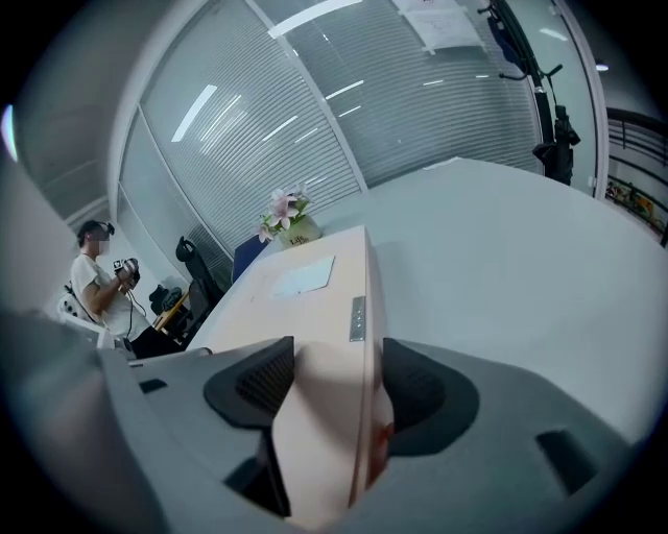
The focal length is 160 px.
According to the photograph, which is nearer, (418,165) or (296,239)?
(296,239)

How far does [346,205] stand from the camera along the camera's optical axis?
61.0 cm

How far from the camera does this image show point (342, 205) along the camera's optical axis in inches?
24.90

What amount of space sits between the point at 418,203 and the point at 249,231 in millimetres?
955

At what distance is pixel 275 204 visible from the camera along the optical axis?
1.110 feet

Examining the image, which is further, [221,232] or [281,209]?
[221,232]

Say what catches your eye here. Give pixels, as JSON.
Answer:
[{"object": "person", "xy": [94, 282]}, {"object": "box", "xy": [313, 302]}]

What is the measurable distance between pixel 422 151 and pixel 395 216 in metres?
0.48

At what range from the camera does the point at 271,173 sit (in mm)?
700

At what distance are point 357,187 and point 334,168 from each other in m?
0.14

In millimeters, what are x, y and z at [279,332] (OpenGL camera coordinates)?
(-53, -68, -134)

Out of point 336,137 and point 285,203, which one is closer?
point 285,203

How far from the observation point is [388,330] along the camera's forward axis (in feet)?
0.51

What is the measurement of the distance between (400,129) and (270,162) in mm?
613

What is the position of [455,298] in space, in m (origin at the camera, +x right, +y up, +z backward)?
(0.129, -0.042, -0.141)

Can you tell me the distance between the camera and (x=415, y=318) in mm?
150

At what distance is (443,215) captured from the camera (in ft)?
0.86

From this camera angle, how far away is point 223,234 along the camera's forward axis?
3.174ft
